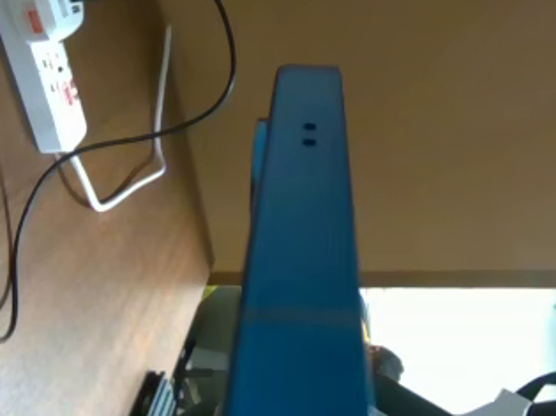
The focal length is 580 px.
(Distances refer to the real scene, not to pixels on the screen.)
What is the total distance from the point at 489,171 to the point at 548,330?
2296mm

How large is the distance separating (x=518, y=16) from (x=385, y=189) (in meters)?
0.318

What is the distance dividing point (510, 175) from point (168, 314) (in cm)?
55.9

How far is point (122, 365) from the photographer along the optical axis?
2.228ft

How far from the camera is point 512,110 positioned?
2.717 feet

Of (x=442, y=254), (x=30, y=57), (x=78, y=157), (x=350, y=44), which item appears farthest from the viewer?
(x=442, y=254)

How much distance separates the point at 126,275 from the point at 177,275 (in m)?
0.175

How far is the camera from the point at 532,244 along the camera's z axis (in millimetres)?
928

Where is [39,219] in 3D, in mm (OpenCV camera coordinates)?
(-218, 11, 534)

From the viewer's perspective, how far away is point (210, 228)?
3.454 feet

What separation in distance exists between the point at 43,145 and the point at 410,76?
524 mm

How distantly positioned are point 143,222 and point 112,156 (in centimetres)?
11.6

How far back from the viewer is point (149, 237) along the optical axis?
78.0cm

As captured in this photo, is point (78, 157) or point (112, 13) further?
point (112, 13)

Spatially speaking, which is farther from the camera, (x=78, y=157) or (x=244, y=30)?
(x=244, y=30)

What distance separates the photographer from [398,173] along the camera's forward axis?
908 millimetres

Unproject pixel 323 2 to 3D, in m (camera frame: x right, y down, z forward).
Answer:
(0.066, -0.289, 0.808)

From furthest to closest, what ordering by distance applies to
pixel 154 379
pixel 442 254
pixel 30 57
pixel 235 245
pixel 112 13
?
1. pixel 235 245
2. pixel 442 254
3. pixel 154 379
4. pixel 112 13
5. pixel 30 57

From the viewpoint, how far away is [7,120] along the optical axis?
1.628 feet

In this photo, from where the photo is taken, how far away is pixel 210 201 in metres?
1.020

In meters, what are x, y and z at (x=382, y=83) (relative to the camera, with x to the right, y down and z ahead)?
(0.155, -0.184, 0.845)

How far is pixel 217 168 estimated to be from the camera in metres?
0.981
